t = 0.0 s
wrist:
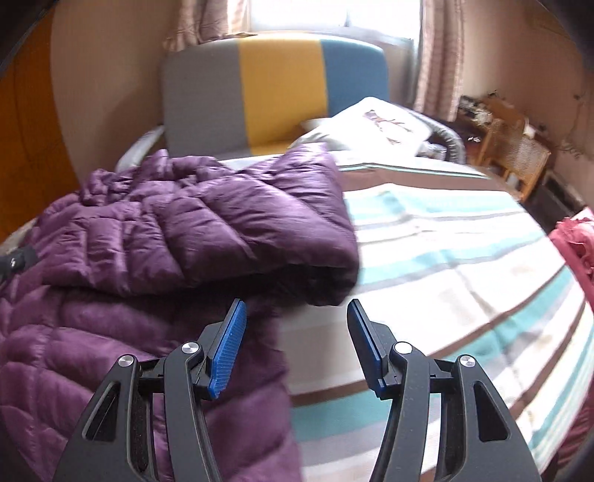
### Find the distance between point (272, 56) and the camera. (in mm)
About 740 millimeters

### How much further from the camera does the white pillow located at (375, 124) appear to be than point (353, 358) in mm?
About 508 millimeters

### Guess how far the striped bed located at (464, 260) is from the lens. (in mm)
About 206 millimeters

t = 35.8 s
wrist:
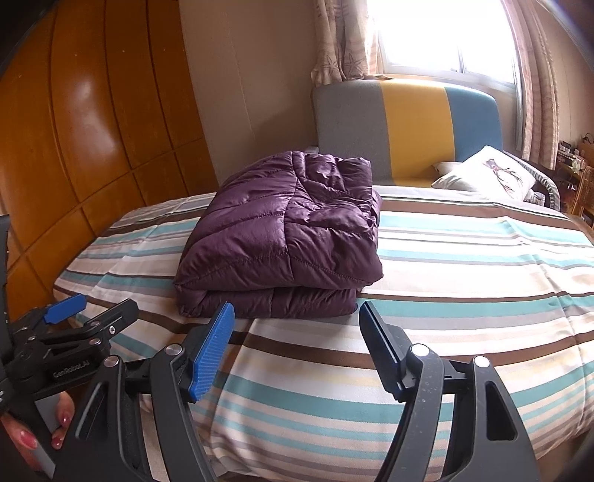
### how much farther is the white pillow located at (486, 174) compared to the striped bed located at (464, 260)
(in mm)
About 336 millimeters

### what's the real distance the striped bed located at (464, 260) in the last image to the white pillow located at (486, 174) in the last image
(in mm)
About 652 millimeters

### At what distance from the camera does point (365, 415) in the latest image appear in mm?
About 146 millimeters

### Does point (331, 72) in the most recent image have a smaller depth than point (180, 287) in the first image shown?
No

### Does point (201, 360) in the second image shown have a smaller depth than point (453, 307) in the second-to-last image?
Yes

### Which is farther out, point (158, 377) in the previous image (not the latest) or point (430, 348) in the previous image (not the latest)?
Point (430, 348) in the previous image (not the latest)

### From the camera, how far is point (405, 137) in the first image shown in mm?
About 659 millimeters

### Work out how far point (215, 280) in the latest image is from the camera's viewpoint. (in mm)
About 205 millimeters

